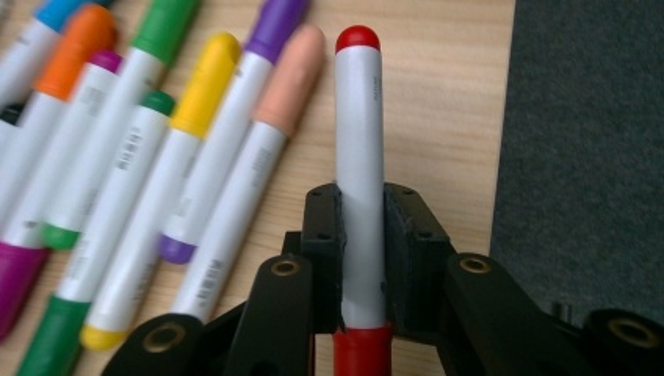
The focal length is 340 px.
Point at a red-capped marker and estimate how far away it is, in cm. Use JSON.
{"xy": [362, 357], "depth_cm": 8.8}
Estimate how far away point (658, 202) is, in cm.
74.3
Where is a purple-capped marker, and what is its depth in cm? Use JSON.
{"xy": [185, 242], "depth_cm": 13.1}
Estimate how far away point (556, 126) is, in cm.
80.4
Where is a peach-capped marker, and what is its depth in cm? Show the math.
Pixel: (279, 105)
Edge pixels: (234, 165), (267, 179)
Span in pixels = √((267 − 234)² + (179 − 165)²) = 36 px
Real span ≈ 1.4 cm
Distance from the camera = focal length × real span / span in pixels = 340 × 1.4 / 36 = 13.2 cm
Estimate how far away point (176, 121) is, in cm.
13.8
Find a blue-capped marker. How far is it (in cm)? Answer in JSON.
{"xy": [25, 57], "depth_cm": 15.2}
